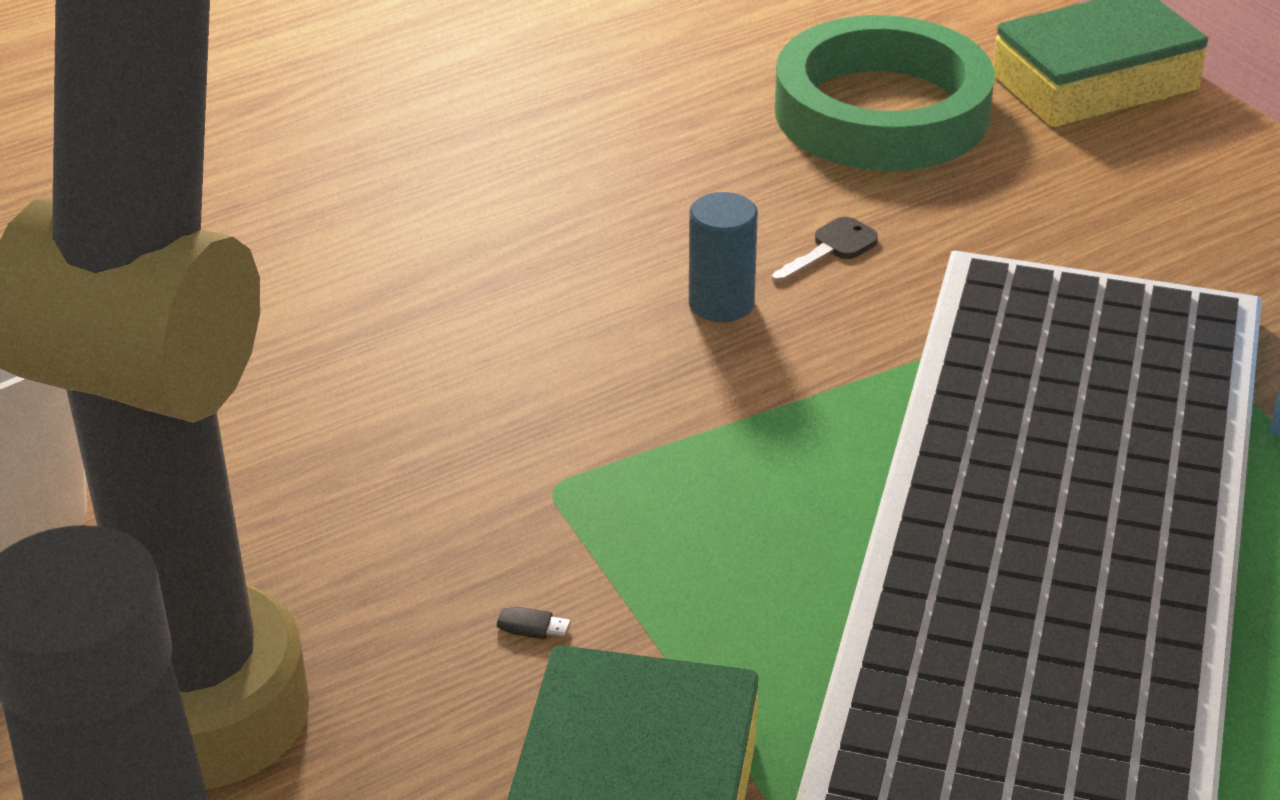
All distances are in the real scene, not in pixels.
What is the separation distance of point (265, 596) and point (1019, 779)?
0.258 meters

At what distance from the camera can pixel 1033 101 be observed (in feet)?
3.365

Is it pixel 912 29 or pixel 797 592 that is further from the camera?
pixel 912 29

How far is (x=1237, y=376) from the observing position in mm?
850

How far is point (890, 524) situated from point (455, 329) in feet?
0.717

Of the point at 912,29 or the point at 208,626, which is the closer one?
the point at 208,626

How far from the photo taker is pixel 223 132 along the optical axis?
1.022 metres

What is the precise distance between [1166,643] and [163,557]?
33.8cm

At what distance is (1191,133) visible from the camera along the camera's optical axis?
1.016 meters

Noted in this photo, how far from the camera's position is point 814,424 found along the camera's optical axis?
2.791ft

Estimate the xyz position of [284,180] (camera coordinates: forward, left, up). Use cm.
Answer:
(98.9, 16.4, 10.1)

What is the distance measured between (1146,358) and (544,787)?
32.9 cm

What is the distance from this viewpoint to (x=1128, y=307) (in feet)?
2.901

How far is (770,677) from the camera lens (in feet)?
2.443

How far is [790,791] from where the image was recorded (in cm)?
70.5

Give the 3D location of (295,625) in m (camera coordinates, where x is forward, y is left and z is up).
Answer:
(0.722, 0.116, -0.076)

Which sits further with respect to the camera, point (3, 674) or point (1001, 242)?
point (1001, 242)
